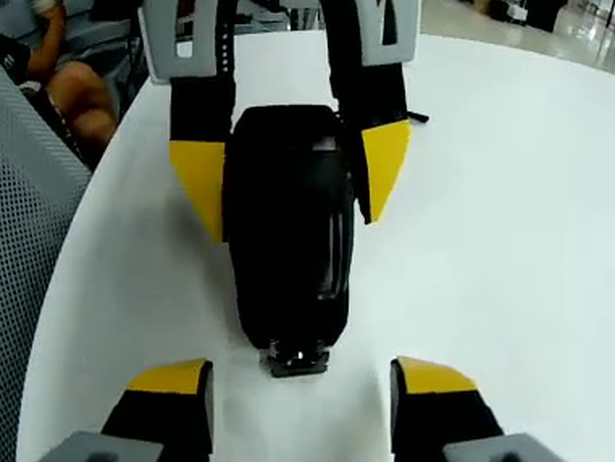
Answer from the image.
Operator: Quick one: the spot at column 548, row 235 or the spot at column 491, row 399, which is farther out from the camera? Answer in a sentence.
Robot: Between the spot at column 491, row 399 and the spot at column 548, row 235, the more distant from the lens is the spot at column 548, row 235.
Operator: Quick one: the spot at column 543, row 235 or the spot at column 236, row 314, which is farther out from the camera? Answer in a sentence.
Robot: Between the spot at column 236, row 314 and the spot at column 543, row 235, the more distant from the lens is the spot at column 543, row 235.
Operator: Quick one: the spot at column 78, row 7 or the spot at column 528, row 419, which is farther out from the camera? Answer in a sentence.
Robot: Between the spot at column 528, row 419 and the spot at column 78, row 7, the more distant from the lens is the spot at column 78, row 7.
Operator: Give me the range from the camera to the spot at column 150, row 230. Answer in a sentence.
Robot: The range from the camera to the spot at column 150, row 230 is 19.1 centimeters.
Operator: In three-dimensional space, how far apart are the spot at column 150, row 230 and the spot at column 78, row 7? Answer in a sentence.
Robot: Measured in 3D, the distance from the spot at column 150, row 230 to the spot at column 78, row 7 is 119.8 centimeters.
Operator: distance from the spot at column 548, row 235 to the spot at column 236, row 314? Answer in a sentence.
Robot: Going straight from the spot at column 548, row 235 to the spot at column 236, row 314 covers 20.5 centimeters.
